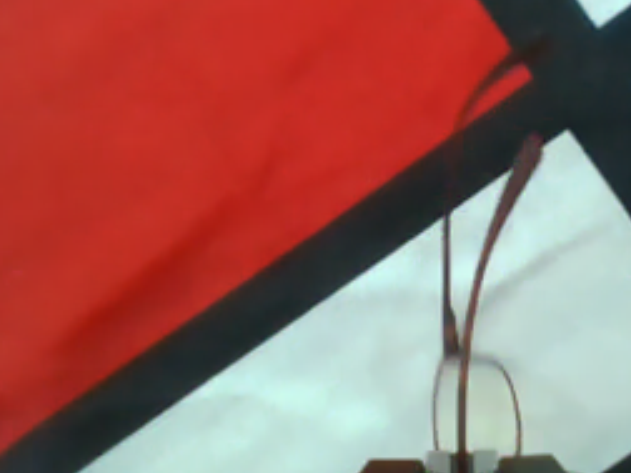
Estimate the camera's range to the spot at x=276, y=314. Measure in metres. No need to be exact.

About 0.41 metres.

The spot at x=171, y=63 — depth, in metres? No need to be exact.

About 0.42 metres.

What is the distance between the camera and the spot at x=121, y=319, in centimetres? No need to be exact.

About 43 centimetres.

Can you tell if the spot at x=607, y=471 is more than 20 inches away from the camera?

No.

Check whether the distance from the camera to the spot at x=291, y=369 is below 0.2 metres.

No.

